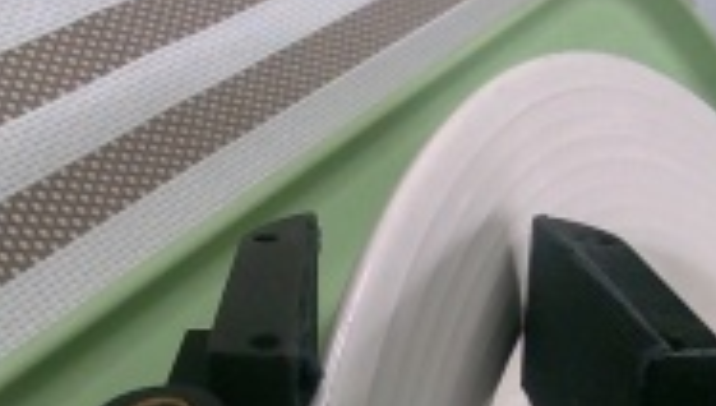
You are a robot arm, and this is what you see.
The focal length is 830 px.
### Could you figure out which of the point at 101,212 and the point at 453,258 is farther away?
Looks like the point at 101,212.

### Could you figure out which of the point at 641,162 and the point at 403,273 is farther away?
Looks like the point at 641,162.

### Could you figure out which of the point at 231,155 and the point at 82,381 is farther away?
Looks like the point at 231,155.

### Could you estimate how far the point at 660,135 is from the camera, in centimeters?
About 16.5 cm.

### how far the point at 660,135 from the point at 641,162
(in centimeters)
Close to 0.9 cm.

